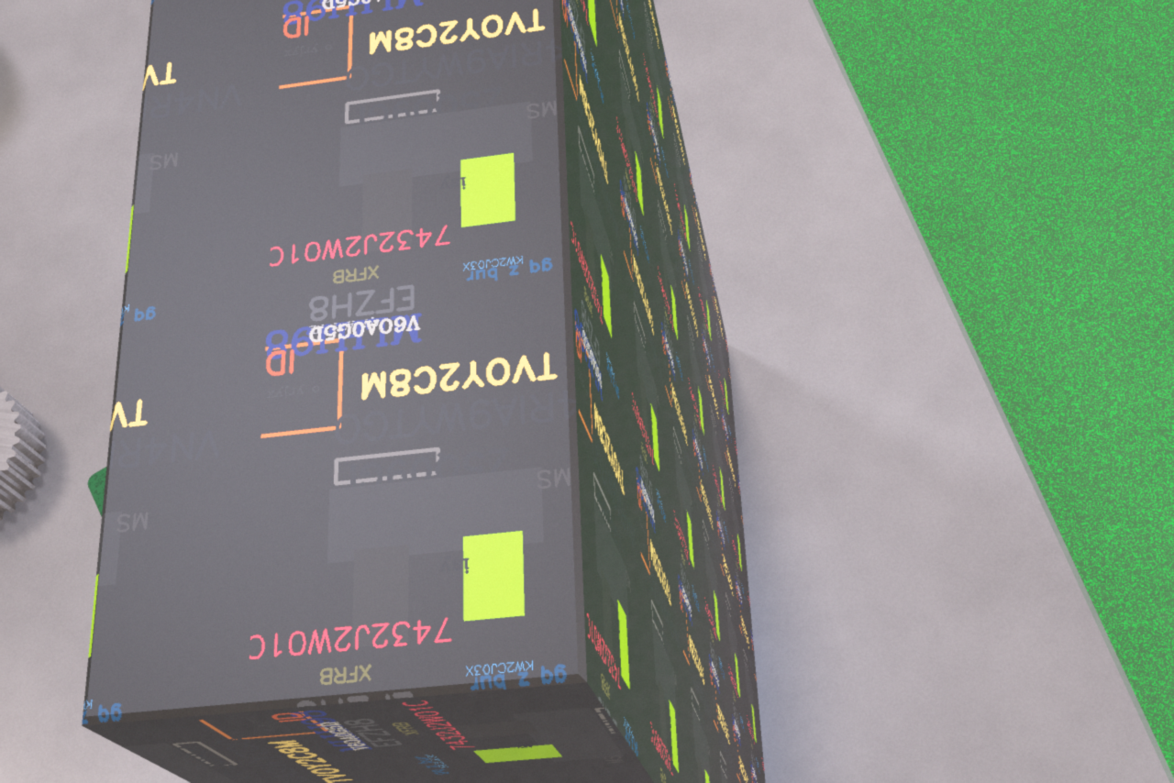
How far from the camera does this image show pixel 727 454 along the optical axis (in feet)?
1.545

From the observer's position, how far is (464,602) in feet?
0.590

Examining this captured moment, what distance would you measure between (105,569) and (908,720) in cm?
33.4

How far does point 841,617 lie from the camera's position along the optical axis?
1.621ft

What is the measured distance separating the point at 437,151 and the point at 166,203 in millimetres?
36

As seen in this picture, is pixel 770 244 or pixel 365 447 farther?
pixel 770 244

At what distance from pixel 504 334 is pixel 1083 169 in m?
1.320

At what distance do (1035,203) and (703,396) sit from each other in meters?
1.095

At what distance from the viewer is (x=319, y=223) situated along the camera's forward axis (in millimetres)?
205

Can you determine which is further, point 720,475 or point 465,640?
point 720,475

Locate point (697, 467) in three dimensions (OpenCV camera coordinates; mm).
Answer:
(24, 17, 356)

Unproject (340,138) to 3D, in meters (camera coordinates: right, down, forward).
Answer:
(-0.032, -0.033, 0.210)

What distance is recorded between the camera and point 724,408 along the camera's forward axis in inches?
18.82

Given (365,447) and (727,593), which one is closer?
(365,447)

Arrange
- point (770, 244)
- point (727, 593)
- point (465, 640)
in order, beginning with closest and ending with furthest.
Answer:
point (465, 640), point (727, 593), point (770, 244)

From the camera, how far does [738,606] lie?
17.48 inches

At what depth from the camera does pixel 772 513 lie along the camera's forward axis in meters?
0.512

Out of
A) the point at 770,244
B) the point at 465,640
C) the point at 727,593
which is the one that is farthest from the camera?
the point at 770,244

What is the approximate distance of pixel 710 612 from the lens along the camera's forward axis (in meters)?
0.347

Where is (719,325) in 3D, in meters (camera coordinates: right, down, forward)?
(0.041, -0.021, 0.503)

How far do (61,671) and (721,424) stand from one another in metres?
0.237

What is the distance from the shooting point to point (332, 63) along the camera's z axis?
8.47 inches

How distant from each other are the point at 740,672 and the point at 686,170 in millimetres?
132
